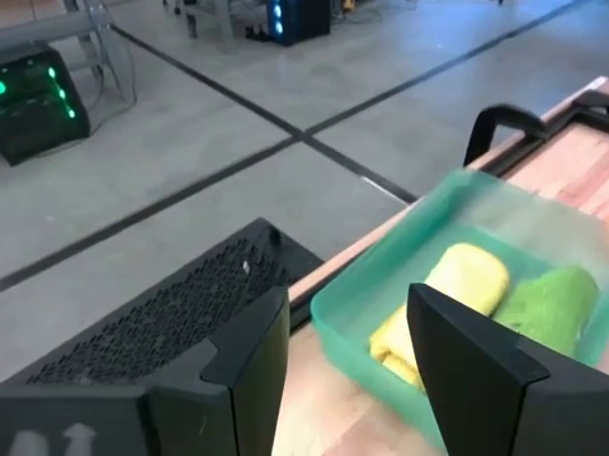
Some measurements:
[INFO] larger camera distance the point at [546, 88] or the green roll @ [552, 304]: The point at [546, 88].
[INFO] larger camera distance the point at [414, 217] or the point at [369, 200]: The point at [369, 200].
[INFO] larger camera distance the point at [72, 310] or the point at [26, 101]: The point at [26, 101].
[INFO] larger camera distance the point at [58, 176] or the point at [119, 110]: The point at [119, 110].
[INFO] estimated 3D distance, the green roll @ [552, 304] to the point at [72, 310]: 5.0 ft.
[INFO] point-to-point distance the point at [546, 88]–the point at [26, 101]: 9.6 ft.
